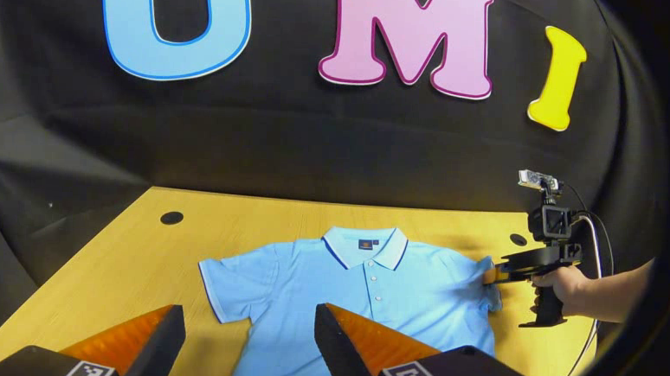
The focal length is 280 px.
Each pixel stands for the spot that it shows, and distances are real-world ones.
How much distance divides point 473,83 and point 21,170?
1.007 meters

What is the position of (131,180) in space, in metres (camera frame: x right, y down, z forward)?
(-0.495, -0.022, 0.557)

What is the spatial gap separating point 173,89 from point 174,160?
0.195m

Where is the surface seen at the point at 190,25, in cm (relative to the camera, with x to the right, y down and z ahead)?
(-21.5, -31.0, 34.1)

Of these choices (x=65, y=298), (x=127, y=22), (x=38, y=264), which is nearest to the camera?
(x=65, y=298)

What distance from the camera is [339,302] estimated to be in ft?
1.298

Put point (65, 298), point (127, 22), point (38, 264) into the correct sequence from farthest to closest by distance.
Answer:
point (38, 264)
point (127, 22)
point (65, 298)

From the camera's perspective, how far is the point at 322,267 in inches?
18.58

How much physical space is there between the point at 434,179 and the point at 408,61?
29.7 centimetres

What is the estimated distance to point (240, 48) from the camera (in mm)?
383

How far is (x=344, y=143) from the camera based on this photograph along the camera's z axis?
53.5 cm

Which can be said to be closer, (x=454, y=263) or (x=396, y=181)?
(x=454, y=263)

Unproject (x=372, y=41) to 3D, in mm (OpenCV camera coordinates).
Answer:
(79, -268, 402)

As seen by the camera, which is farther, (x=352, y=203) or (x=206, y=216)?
(x=352, y=203)

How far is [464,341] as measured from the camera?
1.024 feet

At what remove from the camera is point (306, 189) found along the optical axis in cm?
62.2

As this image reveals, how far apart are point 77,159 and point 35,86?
251 millimetres

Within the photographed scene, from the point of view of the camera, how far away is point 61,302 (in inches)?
9.44

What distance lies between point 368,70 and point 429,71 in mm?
119

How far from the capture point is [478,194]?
64.8 centimetres

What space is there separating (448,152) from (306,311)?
442 mm

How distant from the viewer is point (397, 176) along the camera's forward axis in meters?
0.600
